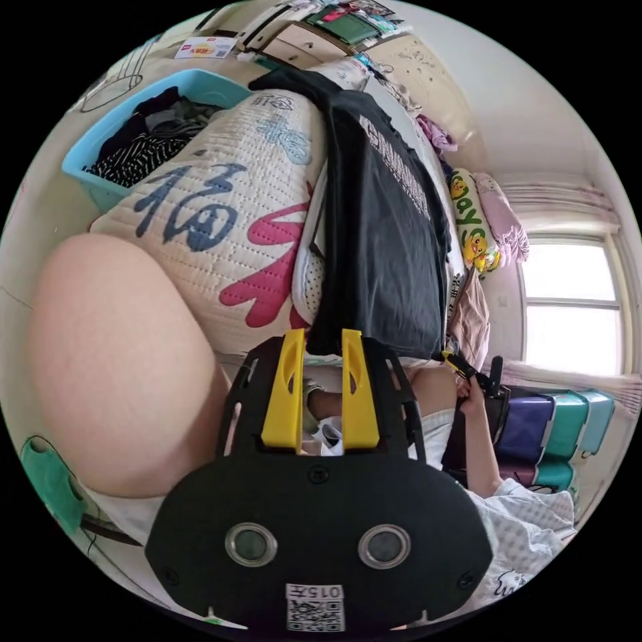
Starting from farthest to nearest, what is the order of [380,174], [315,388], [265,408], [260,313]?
[315,388]
[380,174]
[260,313]
[265,408]

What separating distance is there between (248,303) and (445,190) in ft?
5.594

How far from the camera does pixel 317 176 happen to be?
0.646 feet

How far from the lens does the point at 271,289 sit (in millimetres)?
167

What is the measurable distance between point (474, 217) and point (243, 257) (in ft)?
5.769

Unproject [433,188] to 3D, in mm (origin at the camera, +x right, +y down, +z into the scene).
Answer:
(393, -492, 488)

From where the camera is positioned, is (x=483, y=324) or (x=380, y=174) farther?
(x=483, y=324)

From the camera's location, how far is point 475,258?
1162mm

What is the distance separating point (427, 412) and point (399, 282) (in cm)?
32.5

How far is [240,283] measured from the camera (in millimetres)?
151

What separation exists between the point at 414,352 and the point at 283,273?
1.142 feet

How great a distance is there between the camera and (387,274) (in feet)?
0.875

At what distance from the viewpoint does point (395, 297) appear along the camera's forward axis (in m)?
0.284

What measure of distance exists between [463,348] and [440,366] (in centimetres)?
33.3

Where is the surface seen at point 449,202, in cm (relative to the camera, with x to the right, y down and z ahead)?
(99.6, -96.9, 107.2)

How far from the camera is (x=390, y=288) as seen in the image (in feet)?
0.892

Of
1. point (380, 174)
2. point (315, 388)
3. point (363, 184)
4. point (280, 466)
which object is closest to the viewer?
point (280, 466)

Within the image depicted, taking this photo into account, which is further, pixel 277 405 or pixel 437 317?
pixel 437 317

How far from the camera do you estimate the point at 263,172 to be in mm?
141

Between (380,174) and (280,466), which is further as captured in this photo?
(380,174)

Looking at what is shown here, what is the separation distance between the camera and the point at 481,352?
0.827 meters

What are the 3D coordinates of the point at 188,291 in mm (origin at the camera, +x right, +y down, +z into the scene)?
(-111, -29, 132)

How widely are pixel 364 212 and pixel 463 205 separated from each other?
66.51 inches
